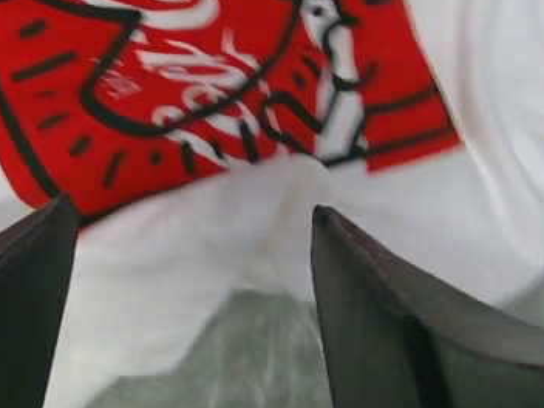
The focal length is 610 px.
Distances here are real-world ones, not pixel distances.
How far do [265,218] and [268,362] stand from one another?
80 millimetres

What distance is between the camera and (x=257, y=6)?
1.039 feet

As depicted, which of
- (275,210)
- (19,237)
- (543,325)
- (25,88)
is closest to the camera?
(19,237)

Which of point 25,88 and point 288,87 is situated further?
point 288,87

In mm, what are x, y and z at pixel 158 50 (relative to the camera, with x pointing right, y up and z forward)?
(-58, 79, 302)

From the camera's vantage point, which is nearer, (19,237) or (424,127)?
(19,237)

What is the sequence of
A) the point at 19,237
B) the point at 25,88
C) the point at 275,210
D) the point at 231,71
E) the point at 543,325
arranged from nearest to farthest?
the point at 19,237
the point at 25,88
the point at 231,71
the point at 275,210
the point at 543,325

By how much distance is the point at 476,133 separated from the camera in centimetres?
36.8

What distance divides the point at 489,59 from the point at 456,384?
338 mm

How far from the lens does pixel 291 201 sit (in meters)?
0.333

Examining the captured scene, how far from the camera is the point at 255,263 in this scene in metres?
0.331

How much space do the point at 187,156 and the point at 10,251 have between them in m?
0.188

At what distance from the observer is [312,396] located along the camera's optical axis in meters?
0.353

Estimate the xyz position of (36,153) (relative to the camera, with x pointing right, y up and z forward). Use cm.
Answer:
(-10.9, 2.3, 26.9)

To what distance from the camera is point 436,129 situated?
1.110ft

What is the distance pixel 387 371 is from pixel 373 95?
10.35 inches

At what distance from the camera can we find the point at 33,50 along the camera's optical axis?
28.0 centimetres

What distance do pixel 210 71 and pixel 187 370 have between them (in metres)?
0.158

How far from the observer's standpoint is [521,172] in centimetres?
35.6

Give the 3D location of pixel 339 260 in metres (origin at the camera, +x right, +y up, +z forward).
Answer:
(0.013, -0.011, 0.123)

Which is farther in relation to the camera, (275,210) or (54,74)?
(275,210)

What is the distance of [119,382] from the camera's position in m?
0.319
